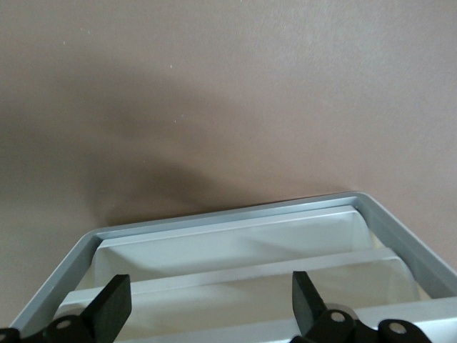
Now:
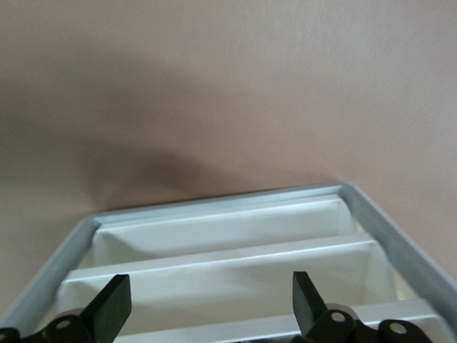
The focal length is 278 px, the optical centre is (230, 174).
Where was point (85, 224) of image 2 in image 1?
[85, 241]
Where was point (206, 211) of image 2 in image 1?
[212, 224]
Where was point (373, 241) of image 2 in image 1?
[395, 257]
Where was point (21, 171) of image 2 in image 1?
[20, 185]
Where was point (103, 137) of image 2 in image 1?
[104, 149]
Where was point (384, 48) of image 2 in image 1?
[399, 50]
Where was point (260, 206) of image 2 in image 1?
[269, 218]
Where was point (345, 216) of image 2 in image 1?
[361, 229]
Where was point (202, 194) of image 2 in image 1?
[208, 207]
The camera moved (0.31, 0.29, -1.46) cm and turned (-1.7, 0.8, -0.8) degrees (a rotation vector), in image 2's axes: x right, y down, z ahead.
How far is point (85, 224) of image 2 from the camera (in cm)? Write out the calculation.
In image 1: (85, 241)
Lens distortion: small
Corrected for the turn = (85, 241) rotated by (1.7, -0.8, 0.8) degrees = (80, 231)
Shift in y = 231 - 224 = 7 px, too small to triangulate
Depth ≈ 28.5 cm
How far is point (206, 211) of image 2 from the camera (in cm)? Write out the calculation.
In image 1: (212, 224)
Lens distortion: small
Corrected for the turn = (212, 224) rotated by (1.7, -0.8, 0.8) degrees = (208, 215)
Shift in y = 215 - 211 = 4 px, too small to triangulate
Depth ≈ 28.8 cm
